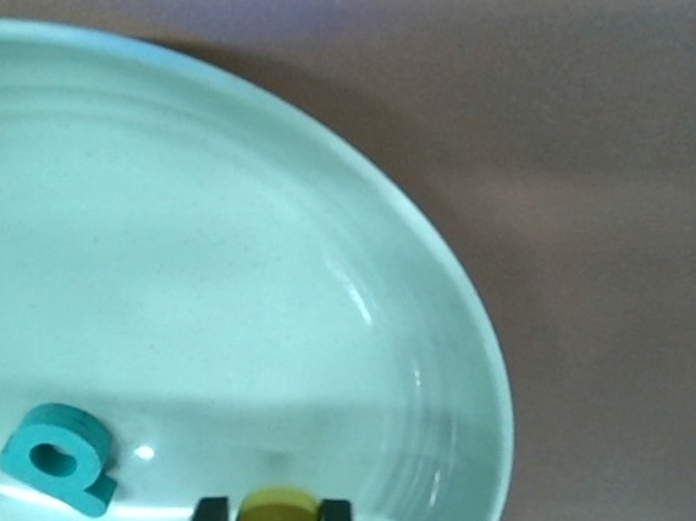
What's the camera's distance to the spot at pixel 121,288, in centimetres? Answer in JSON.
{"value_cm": 14.8}
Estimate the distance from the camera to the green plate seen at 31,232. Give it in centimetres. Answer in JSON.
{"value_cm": 14.1}
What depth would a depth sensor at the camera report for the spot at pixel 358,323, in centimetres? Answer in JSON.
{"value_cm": 15.1}
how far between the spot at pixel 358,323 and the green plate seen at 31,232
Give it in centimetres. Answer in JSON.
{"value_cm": 7.5}
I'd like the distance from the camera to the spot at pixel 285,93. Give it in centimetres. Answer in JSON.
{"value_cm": 13.6}
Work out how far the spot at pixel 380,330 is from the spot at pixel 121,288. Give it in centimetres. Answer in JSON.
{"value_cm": 6.0}
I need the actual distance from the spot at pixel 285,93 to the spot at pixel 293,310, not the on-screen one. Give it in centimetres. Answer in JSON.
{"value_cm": 4.8}
